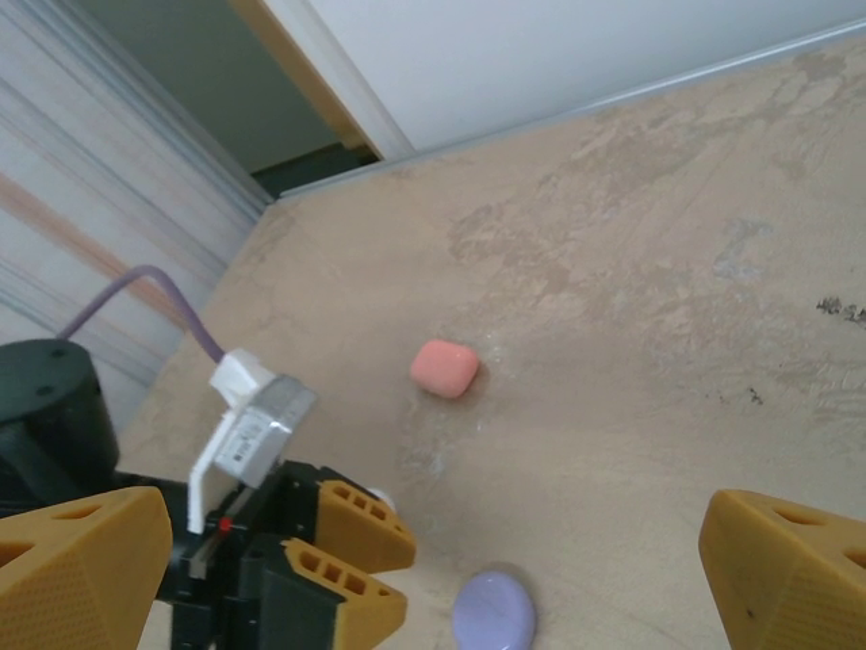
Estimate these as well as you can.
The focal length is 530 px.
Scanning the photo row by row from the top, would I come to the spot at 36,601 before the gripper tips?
No.

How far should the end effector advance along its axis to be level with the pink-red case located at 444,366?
Still 306 mm.

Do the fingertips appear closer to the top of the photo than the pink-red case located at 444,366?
No.

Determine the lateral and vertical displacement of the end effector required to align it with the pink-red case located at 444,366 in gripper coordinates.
You'd move 6 mm right and 149 mm down.

